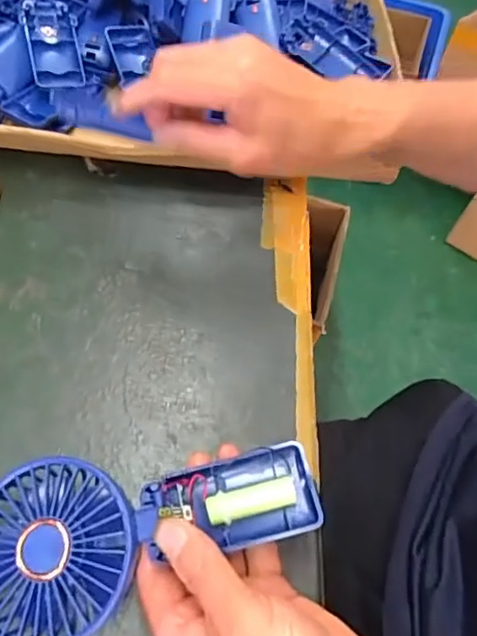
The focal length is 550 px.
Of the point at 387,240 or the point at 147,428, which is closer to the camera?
the point at 147,428

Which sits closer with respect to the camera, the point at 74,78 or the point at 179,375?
the point at 179,375

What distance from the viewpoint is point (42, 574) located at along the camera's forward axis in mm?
283

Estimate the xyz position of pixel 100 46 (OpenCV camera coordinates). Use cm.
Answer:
(-13.3, -26.3, 49.6)

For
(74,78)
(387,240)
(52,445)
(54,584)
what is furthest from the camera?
(387,240)

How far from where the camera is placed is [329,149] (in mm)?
339

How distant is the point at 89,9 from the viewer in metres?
0.507

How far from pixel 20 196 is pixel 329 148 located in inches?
10.49

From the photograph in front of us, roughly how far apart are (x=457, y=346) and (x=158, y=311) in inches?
40.79

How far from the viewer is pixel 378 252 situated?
55.45 inches

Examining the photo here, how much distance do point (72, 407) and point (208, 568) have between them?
0.147 m

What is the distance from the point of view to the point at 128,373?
0.386 m

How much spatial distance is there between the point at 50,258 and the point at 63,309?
0.047m

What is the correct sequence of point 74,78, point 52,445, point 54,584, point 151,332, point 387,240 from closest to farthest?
point 54,584 < point 52,445 < point 151,332 < point 74,78 < point 387,240

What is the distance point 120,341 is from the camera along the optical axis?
0.396 m

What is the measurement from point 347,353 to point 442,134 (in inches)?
36.31

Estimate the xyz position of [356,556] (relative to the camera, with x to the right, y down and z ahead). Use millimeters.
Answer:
(83, 166, 419)

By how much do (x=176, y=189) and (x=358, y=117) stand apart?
0.183 metres

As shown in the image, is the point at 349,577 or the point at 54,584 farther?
the point at 349,577

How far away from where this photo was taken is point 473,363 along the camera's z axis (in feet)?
4.119

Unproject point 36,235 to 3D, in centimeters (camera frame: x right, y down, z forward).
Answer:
(-16.3, -6.7, 42.8)

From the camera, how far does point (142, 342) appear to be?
0.398 meters

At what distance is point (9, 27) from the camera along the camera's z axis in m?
0.481
